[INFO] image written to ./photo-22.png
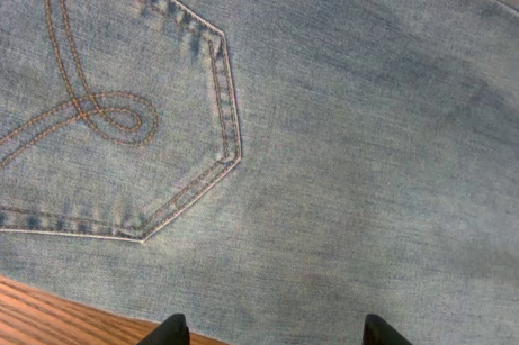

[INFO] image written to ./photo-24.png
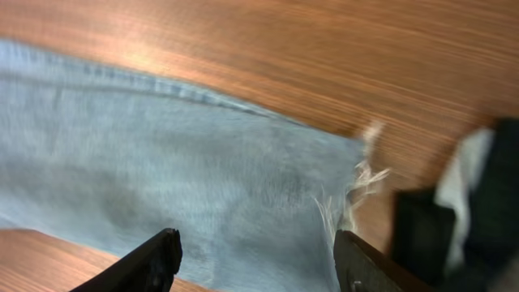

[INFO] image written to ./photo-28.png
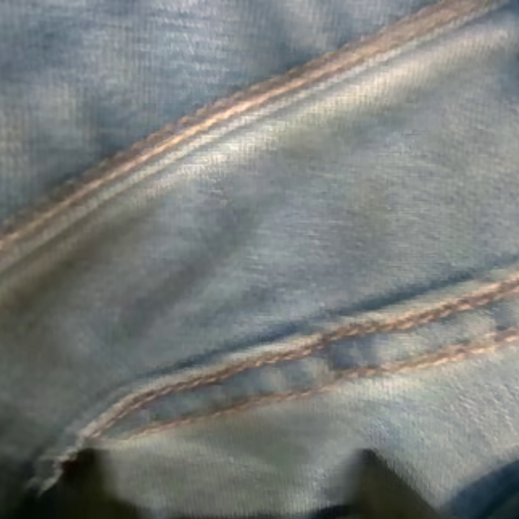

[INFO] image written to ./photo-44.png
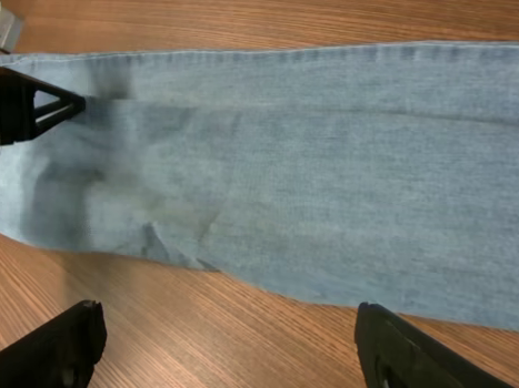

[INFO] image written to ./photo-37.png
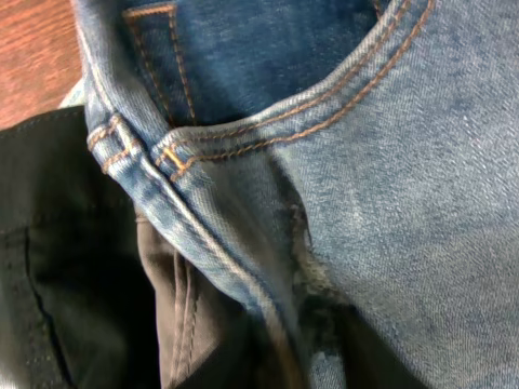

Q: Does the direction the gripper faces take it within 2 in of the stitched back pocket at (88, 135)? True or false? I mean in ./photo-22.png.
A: False
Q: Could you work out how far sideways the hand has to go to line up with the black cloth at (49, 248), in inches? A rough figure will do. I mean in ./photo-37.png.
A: 3 to the left
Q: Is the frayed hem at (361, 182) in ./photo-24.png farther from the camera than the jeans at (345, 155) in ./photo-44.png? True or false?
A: False
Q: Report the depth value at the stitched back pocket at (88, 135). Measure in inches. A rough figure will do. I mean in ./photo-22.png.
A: 7
